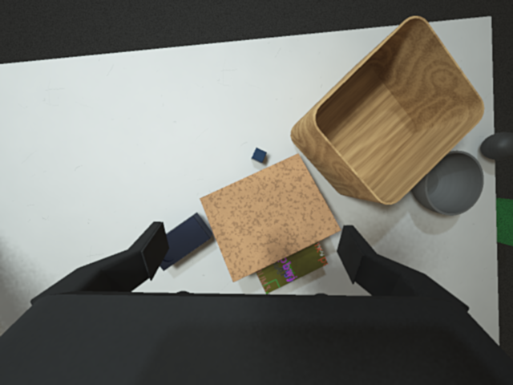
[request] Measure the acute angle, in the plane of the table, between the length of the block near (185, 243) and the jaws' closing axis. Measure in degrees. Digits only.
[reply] 36
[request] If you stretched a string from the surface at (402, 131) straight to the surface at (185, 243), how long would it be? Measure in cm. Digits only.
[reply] 37.1
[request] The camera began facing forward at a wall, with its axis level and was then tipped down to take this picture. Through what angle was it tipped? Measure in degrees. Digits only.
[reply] 82
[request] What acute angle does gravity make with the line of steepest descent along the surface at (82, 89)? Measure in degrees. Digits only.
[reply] 90
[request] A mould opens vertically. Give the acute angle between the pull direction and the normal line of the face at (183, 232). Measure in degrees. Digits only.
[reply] 0
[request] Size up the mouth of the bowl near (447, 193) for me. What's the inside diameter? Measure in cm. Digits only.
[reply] 8.6
